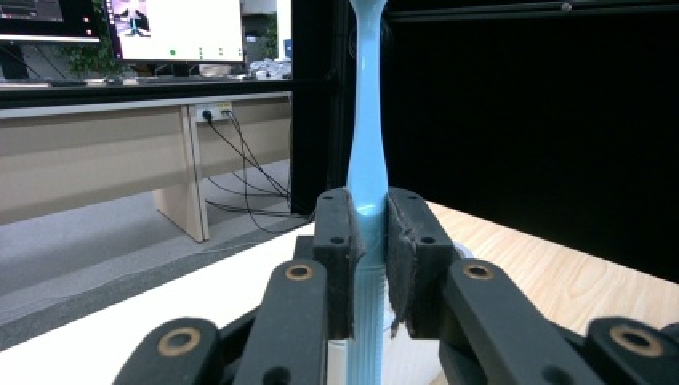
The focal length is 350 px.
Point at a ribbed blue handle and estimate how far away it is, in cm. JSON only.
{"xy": [369, 265], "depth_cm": 9.8}
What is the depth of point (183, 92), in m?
0.96
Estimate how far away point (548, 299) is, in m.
0.40
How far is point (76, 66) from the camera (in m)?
2.88
